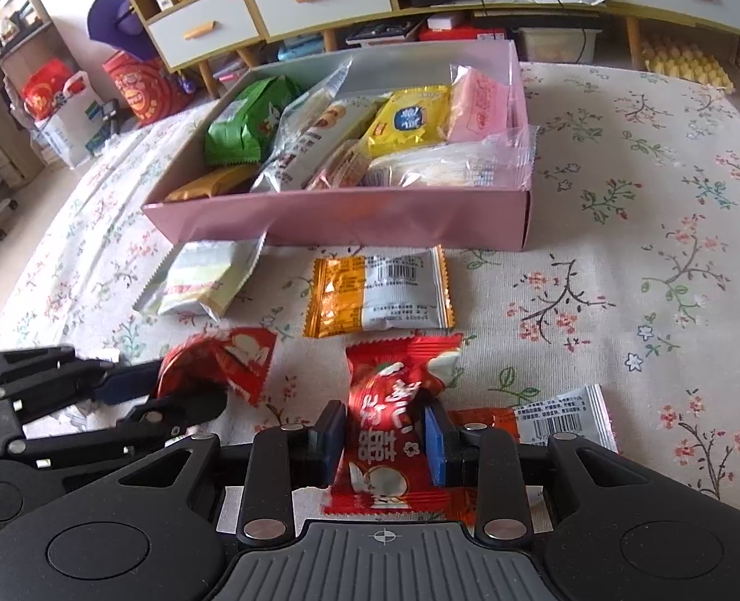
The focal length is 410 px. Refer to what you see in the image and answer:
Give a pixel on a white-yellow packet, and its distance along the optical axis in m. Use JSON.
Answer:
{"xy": [204, 280], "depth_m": 0.235}

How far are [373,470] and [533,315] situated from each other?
0.112 meters

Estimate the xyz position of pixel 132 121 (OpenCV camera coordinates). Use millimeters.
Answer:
(-993, -748, 1383)

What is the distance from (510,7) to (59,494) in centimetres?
110.8

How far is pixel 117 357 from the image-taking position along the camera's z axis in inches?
9.59

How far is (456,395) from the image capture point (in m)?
0.178

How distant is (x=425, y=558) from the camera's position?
0.163 feet

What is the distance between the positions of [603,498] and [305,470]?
0.211 ft

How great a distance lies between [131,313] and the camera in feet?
0.857

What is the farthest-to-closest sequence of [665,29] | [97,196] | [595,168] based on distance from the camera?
[665,29] > [97,196] > [595,168]

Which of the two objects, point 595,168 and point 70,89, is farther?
point 70,89

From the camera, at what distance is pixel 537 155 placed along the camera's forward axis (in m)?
0.254

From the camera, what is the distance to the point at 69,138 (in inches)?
51.81

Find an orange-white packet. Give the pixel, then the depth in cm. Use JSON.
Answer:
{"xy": [380, 294], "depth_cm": 20.3}

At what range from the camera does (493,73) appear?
0.300 m

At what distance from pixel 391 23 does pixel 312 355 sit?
1043 mm

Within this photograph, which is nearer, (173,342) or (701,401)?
(701,401)

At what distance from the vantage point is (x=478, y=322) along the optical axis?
0.195m

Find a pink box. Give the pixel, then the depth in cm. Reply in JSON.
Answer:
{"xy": [330, 220], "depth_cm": 22.6}

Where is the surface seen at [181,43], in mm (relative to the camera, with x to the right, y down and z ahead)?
(-591, -797, 995)
